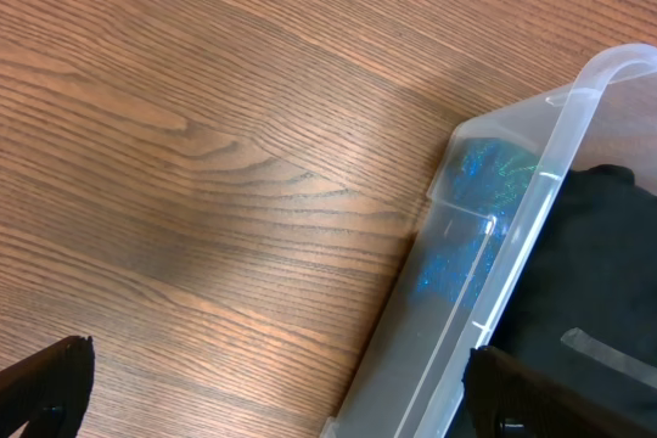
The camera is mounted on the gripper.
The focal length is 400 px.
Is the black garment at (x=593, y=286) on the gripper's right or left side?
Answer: Right.
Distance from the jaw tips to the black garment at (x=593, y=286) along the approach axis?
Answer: Around 167 mm.
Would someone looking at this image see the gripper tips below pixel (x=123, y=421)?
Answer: No.
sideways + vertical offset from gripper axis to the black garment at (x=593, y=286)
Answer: 228 mm right and 97 mm down.
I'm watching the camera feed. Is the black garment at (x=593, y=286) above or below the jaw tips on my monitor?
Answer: Above.
